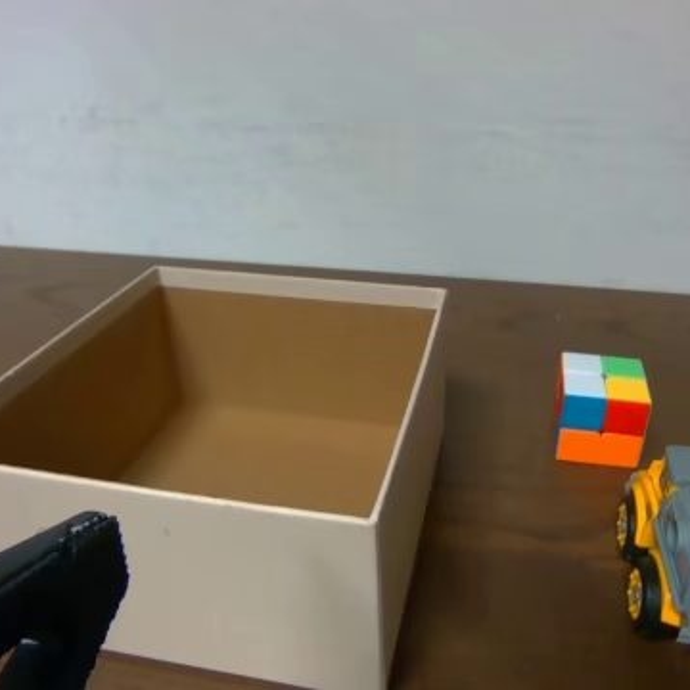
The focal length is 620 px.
[request] For someone facing the lens head-on, which arm, left or right, would have to reach across their body to touch the box at (221, 414)?
[reply] left
[request] Which vertical edge of the picture, left or right, is nearest to the colour cube at (600, 390)?
[reply] right
